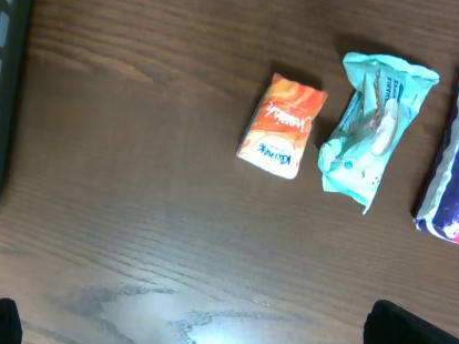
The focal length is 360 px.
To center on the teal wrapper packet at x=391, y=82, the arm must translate right.
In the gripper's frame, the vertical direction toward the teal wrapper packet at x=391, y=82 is up.
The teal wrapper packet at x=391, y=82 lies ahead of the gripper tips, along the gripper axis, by 21 centimetres.
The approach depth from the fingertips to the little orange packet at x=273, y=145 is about 20 centimetres.
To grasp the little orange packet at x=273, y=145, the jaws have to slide right.
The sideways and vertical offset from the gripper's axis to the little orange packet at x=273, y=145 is 7 centimetres to the right and 2 centimetres down.
